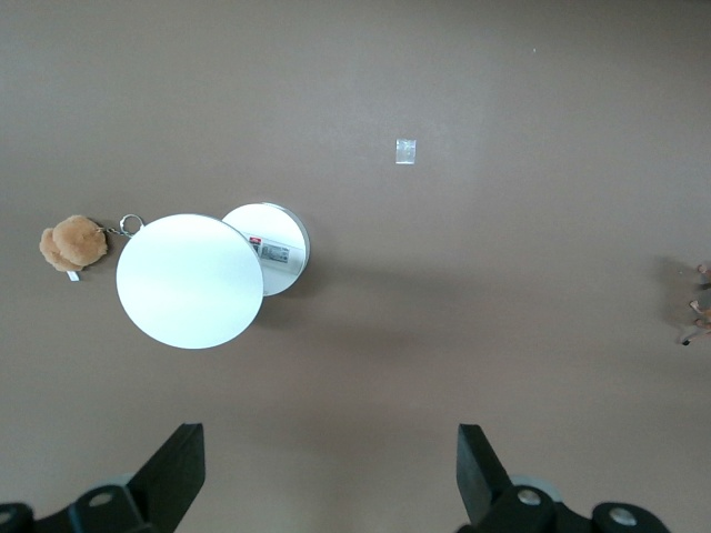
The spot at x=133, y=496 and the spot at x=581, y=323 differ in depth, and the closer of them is the spot at x=133, y=496.
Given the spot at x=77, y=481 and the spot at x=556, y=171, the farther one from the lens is the spot at x=77, y=481.
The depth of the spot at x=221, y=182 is 55.4 centimetres.
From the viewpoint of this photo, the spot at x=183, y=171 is 55.1 centimetres away.
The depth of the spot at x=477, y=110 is 53.4 centimetres.
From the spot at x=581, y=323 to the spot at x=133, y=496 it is 60.0 centimetres.
